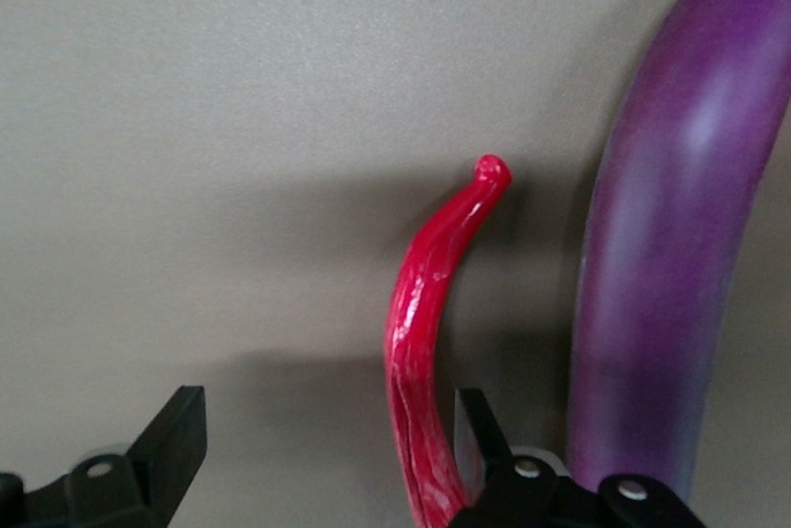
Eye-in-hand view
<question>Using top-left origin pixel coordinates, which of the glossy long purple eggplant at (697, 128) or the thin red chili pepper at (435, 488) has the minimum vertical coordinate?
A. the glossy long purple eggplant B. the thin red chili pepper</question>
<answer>A. the glossy long purple eggplant</answer>
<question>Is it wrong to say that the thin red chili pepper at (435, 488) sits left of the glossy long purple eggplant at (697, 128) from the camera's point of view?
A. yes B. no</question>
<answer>B. no</answer>
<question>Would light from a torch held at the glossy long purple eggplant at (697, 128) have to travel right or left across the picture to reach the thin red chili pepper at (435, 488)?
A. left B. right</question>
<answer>A. left</answer>
